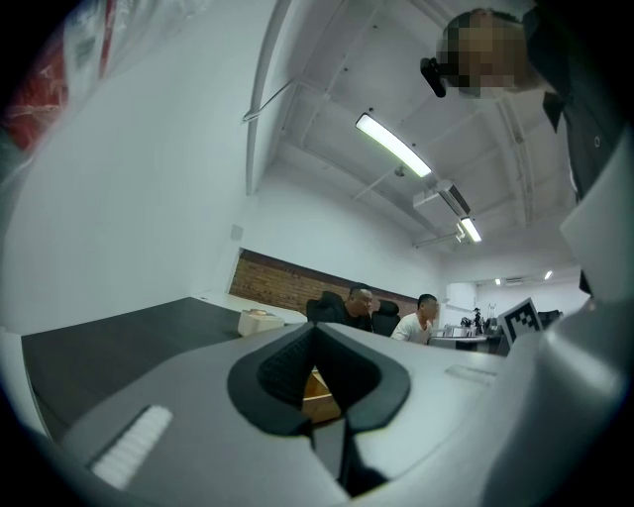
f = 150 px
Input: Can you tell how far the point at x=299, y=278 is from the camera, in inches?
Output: 91.6 inches
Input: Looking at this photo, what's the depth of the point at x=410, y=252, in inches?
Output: 133.7 inches
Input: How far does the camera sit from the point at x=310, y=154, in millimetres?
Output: 2154 millimetres
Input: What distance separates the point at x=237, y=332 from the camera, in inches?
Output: 26.4 inches
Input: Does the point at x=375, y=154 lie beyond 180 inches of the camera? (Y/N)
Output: N
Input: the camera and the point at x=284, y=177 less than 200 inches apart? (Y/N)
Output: Y
